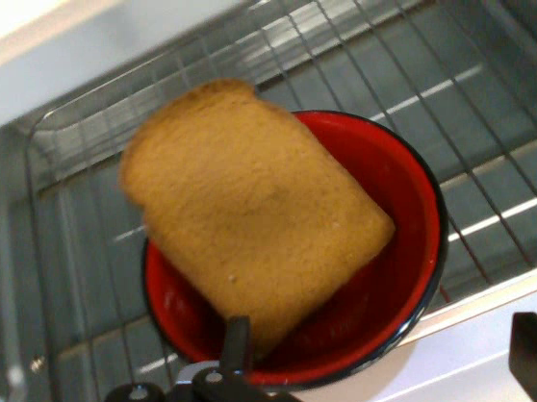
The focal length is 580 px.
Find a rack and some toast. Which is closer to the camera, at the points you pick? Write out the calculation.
Rack: pixel (501, 144), depth ~ 36.5 cm
Toast: pixel (252, 206), depth ~ 30.6 cm
Compare the depths: 30.6 < 36.5
Answer: toast
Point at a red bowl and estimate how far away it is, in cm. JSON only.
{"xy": [400, 232], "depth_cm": 30.8}
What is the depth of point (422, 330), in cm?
31.7
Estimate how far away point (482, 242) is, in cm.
33.8
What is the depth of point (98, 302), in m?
0.406
